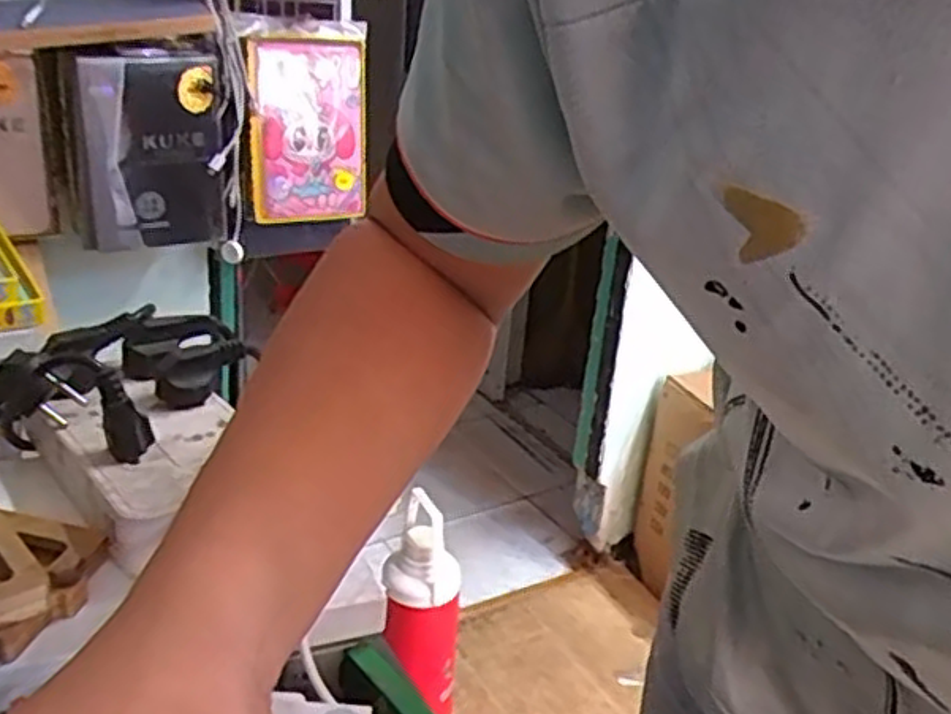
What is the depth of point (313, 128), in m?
1.101
